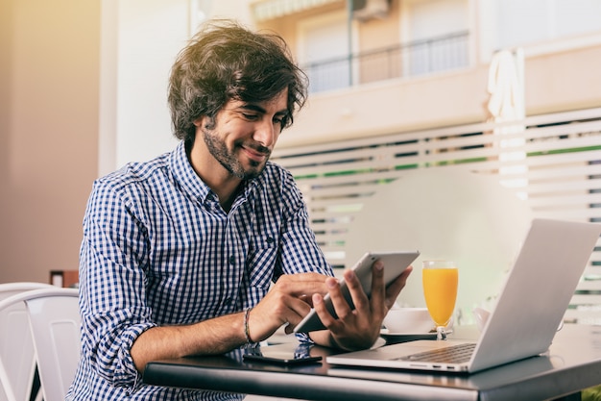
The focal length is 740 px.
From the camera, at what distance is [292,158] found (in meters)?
4.48

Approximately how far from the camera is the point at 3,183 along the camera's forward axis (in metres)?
3.62

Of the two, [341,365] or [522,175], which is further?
[522,175]

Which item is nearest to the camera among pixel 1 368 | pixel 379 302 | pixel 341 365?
pixel 341 365

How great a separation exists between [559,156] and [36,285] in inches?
97.8

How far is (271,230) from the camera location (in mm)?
1642

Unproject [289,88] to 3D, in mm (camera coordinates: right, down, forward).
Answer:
(-26, -259, 1708)

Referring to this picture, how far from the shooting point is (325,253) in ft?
13.6

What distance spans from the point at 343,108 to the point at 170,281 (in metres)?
3.23

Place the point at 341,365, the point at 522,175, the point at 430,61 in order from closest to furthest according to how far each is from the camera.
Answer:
the point at 341,365 → the point at 522,175 → the point at 430,61

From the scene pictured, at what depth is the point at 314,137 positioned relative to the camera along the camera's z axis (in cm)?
449

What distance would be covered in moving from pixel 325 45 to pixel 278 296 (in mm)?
4888

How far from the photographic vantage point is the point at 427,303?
4.70ft

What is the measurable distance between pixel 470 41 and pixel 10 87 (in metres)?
2.61

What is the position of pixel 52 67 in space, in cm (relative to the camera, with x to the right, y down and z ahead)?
(-124, -66, 367)

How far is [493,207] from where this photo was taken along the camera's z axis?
140 inches

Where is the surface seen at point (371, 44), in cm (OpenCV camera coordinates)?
(54, -120, 566)

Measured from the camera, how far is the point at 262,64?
161 centimetres

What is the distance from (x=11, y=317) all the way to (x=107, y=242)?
747 millimetres

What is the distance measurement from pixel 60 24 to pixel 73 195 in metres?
0.86

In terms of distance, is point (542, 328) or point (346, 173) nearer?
point (542, 328)

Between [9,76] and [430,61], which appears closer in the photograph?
[9,76]

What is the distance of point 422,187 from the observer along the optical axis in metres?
3.81
